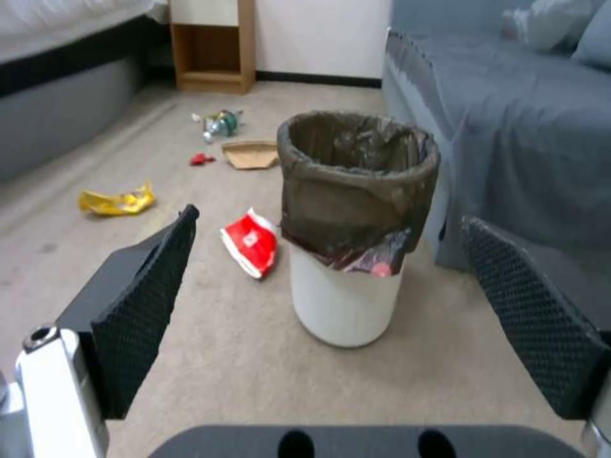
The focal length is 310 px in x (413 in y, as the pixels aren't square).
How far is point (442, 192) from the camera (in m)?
0.604
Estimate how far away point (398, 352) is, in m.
0.530
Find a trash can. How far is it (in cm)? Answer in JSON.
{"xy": [359, 172], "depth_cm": 39.3}
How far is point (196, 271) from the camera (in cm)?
66.7
